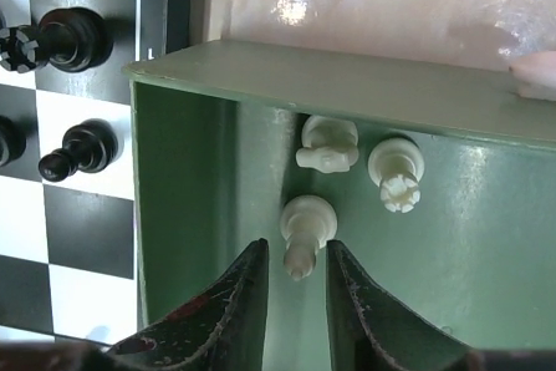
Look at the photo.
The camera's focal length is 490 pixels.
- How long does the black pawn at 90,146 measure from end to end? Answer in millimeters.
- 25 mm, roughly.
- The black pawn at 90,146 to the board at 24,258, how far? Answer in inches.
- roughly 2.3 in
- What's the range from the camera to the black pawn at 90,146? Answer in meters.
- I'd estimate 0.145 m.
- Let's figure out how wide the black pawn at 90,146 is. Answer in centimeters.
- Somewhere near 1.3 cm.
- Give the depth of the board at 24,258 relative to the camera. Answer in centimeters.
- It's roughly 17.3 cm from the lens.
